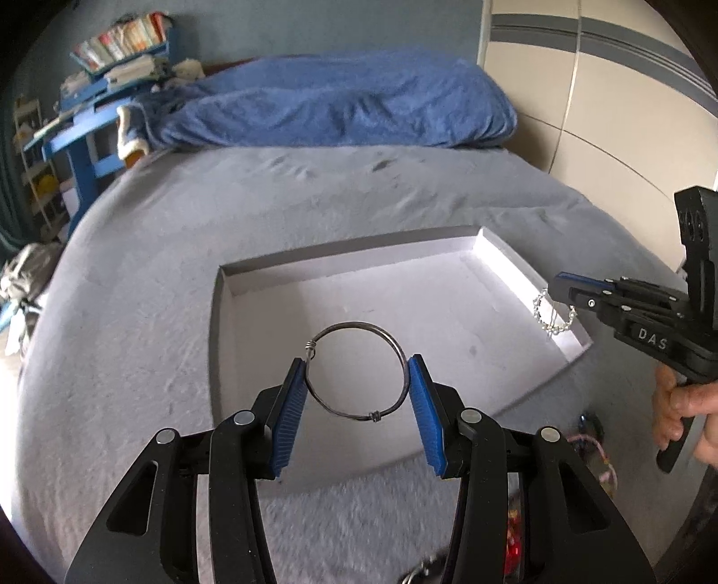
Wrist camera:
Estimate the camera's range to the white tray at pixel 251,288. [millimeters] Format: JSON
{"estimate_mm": 249}
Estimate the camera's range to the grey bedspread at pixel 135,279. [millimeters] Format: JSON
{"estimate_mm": 255}
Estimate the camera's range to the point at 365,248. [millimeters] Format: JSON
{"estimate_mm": 269}
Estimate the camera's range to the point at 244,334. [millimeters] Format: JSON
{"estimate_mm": 216}
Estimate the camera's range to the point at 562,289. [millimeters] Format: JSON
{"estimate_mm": 160}
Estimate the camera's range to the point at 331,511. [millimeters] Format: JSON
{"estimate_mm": 128}
